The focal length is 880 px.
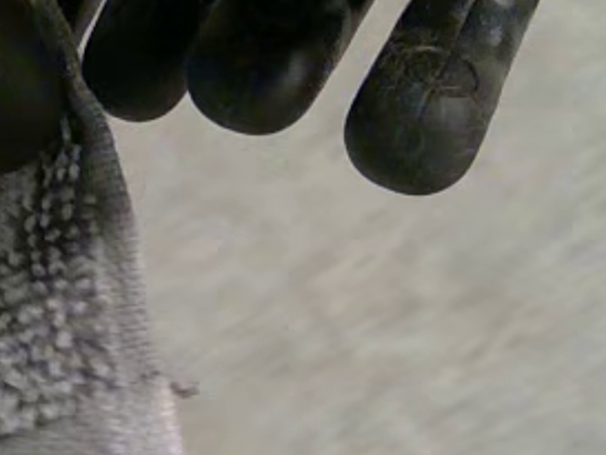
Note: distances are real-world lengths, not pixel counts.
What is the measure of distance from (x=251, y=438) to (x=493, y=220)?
0.770 feet

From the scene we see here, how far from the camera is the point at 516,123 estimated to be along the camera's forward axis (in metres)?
0.623

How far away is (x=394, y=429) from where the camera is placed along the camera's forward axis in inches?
25.95

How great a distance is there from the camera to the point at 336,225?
63.6 centimetres

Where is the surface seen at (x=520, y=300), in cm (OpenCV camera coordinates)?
(14.6, 5.0, 64.2)

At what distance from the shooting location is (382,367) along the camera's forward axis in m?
0.652

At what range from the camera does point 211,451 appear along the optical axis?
2.183 ft

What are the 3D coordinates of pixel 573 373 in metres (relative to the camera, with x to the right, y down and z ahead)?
(0.182, 0.100, 0.649)

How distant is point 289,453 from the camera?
2.178 ft

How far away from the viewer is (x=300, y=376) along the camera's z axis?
0.654m

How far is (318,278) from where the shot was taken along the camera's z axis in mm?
643

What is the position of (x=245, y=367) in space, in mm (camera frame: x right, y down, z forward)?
(-44, 103, 654)

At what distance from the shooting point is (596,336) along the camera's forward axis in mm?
645

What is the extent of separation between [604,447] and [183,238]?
12.86 inches
